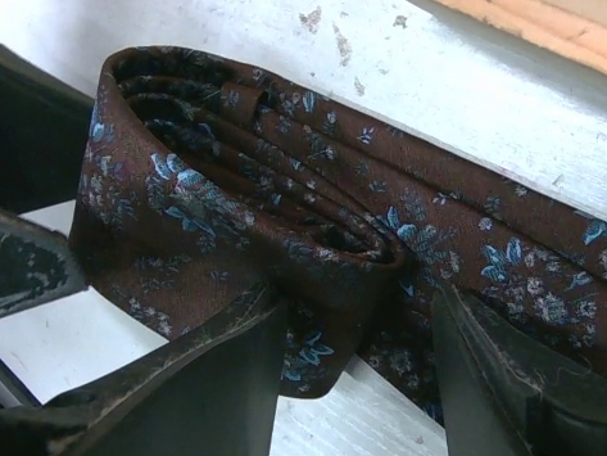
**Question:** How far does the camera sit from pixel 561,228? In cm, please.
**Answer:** ~12.9 cm

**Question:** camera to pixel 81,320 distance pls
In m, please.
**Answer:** ~0.269 m

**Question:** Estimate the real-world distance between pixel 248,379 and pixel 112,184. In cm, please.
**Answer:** ~7.2 cm

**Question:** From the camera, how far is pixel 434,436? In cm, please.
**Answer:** ~16.0 cm

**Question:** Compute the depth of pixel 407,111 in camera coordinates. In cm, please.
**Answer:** ~15.9 cm

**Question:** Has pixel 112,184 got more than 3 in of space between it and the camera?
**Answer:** yes

